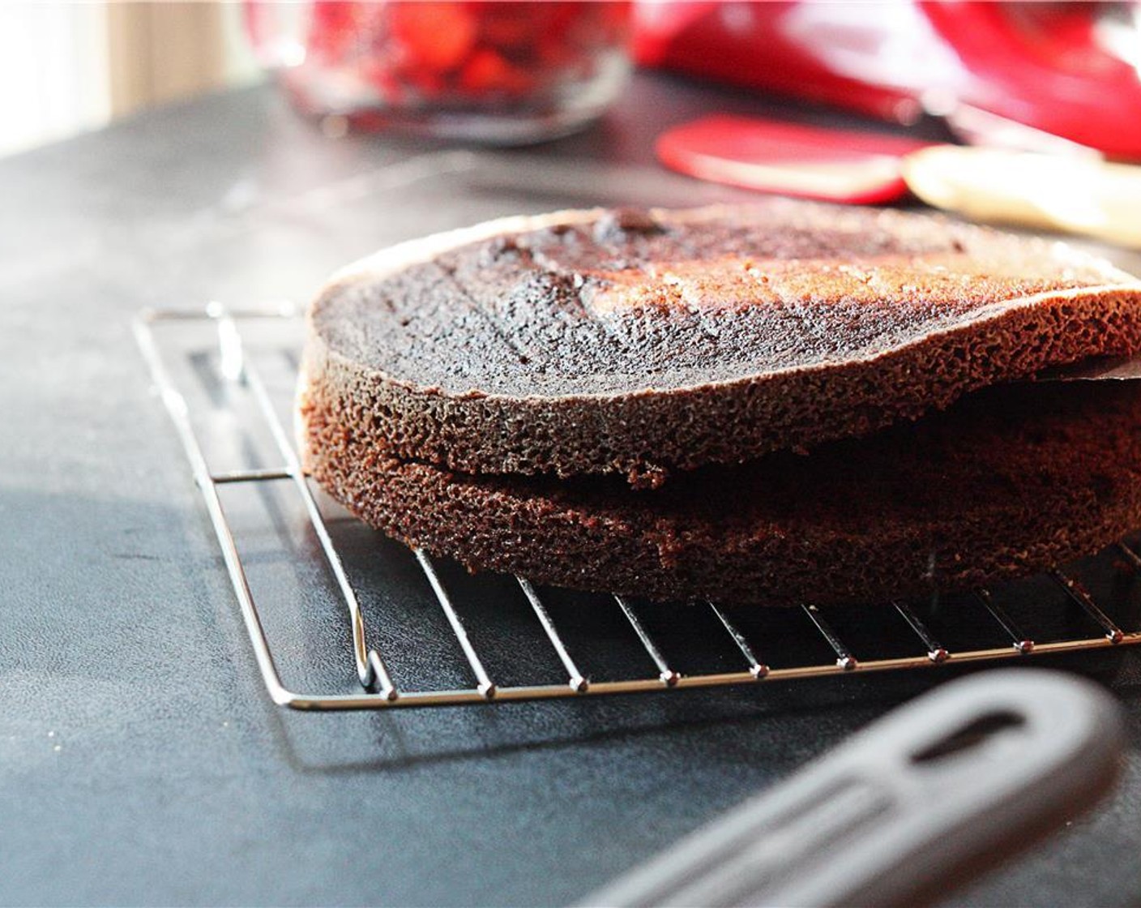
In real life, the browned cake top seen at column 685, row 297 is about 7.8 in long.
The estimated distance from the rack wire bar seen at column 301, row 483 to the red plastic item seen at column 788, row 158 is 13.6 in.
The rack wire bar seen at column 301, row 483 has a depth from the camera of 21.2 in.
To fit around the rack wire bar seen at column 301, row 483, the fingers should spread 0.1 in.
The browned cake top seen at column 685, row 297 is at a depth of 20.4 in.
